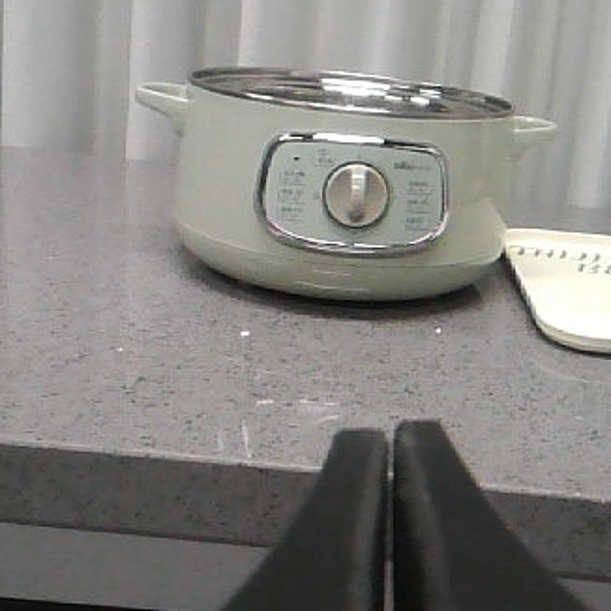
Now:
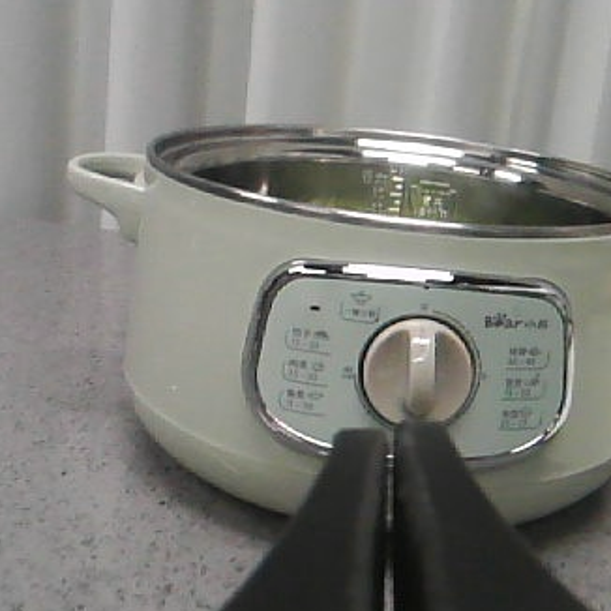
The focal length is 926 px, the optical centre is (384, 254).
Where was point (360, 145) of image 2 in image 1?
[323, 82]
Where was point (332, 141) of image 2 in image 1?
[304, 79]
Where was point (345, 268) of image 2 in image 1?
[314, 136]
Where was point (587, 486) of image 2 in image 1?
[464, 279]
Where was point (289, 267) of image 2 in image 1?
[281, 136]
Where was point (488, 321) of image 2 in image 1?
[396, 165]
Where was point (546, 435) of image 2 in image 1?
[432, 235]
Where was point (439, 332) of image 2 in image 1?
[368, 171]
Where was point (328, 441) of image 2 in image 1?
[307, 236]
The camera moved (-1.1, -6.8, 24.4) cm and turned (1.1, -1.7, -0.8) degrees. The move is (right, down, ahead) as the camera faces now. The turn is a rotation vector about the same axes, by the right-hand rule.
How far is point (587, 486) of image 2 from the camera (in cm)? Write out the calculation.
Same point in image 1: (464, 279)
Lens distortion: small
With the camera's turn undone = (464, 279) rotated by (-1.1, 1.7, 0.8) degrees = (491, 298)
Parallax in y = 298 - 486 = -188 px
Pixels from centre = 298 - 254 = 44 px
Depth = (focal length * move down - pixels from centre * move ahead) / parallax = (926 * (-6.8) - 44 * 24.4) / (-188) = (-6296.8 - 1073.6) / (-188) = -7370.4 / (-188) = 39.2 cm
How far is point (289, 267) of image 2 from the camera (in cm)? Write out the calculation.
Same point in image 1: (281, 136)
Lens distortion: small
With the camera's turn undone = (281, 136) rotated by (-1.1, 1.7, 0.8) degrees = (310, 153)
Parallax in y = 153 - 267 = -114 px
Pixels from centre = 153 - 254 = -101 px
Depth = (focal length * move down - pixels from centre * move ahead) / parallax = (926 * (-6.8) - (-101) * 24.4) / (-114) = (-6296.8 - (-2464.4)) / (-114) = -3832.4 / (-114) = 33.6 cm
